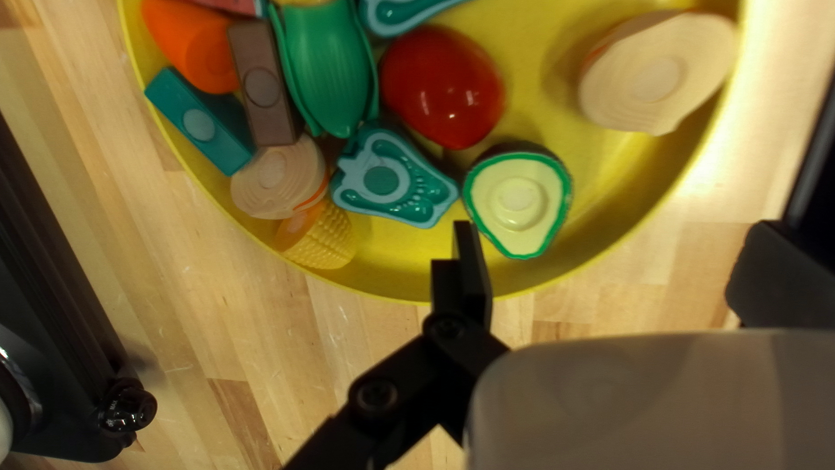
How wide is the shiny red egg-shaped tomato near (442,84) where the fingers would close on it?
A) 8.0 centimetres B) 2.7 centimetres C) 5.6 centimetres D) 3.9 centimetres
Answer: C
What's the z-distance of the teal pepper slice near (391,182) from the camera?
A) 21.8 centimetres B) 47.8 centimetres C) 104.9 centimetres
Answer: A
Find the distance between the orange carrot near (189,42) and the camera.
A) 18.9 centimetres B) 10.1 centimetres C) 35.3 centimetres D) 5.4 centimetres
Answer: A
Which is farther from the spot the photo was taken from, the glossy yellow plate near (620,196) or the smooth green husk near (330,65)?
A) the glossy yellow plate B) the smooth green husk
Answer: A
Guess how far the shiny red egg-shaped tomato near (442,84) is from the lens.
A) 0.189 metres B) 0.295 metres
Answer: A
